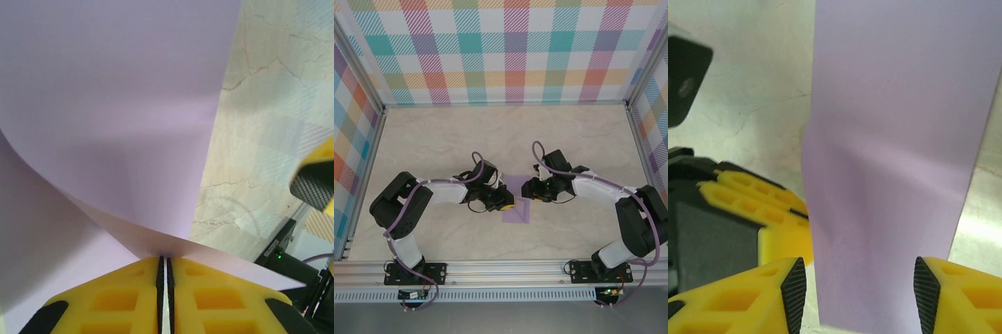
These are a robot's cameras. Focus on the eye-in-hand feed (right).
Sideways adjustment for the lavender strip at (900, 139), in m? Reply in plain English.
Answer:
I need to move sideways to line up with the lavender strip at (900, 139), and the move is 0.020 metres to the right.
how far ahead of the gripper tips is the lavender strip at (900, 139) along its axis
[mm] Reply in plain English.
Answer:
Looking down the gripper's axis, the fingertips are behind the lavender strip at (900, 139) by 58 millimetres.
